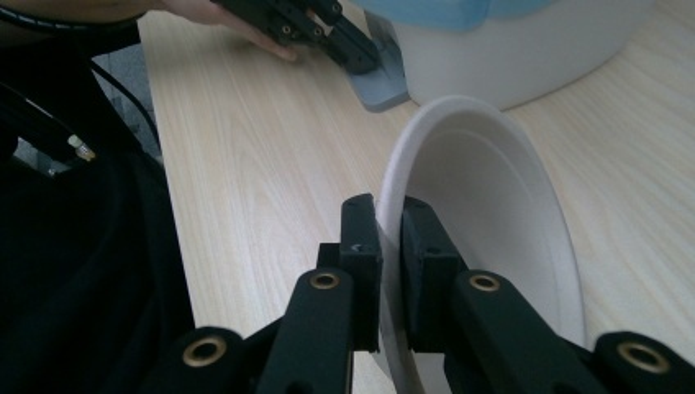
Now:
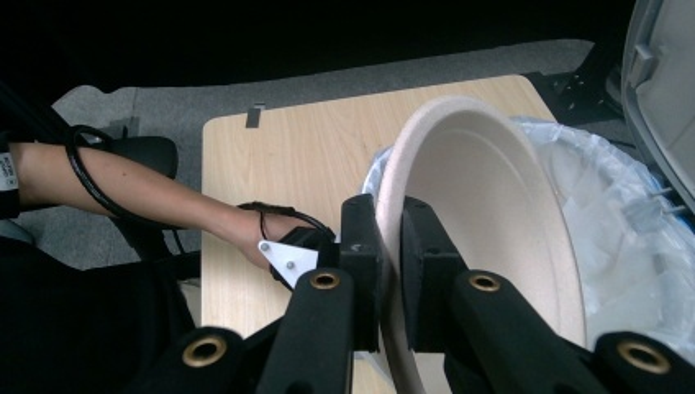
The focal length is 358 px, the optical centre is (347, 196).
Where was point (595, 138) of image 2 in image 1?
out of view
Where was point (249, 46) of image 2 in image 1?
out of view
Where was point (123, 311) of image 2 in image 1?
[81, 187]
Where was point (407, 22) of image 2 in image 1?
out of view
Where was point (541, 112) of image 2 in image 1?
out of view
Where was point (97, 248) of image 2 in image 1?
hidden
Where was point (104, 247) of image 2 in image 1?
hidden
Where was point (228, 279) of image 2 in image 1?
[187, 91]
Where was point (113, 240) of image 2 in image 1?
hidden
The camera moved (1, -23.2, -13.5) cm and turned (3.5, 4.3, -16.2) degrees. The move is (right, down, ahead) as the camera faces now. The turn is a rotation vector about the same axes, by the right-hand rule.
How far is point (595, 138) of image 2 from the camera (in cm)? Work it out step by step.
Match in image 1: out of view, so can't triangulate
Estimated depth: about 27.0 cm
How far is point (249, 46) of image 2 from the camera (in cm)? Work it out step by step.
Match in image 1: out of view, so can't triangulate
Estimated depth: about 124.8 cm
